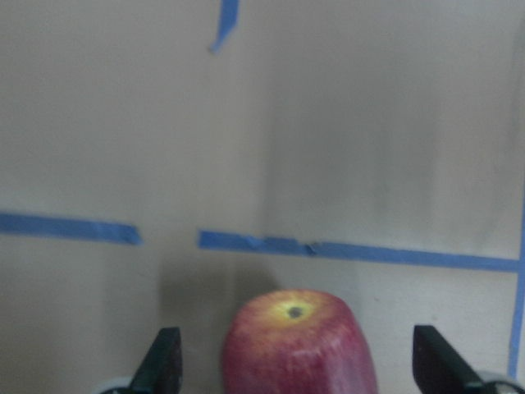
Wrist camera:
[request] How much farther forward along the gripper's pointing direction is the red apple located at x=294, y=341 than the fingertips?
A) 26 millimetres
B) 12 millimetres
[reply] A) 26 millimetres
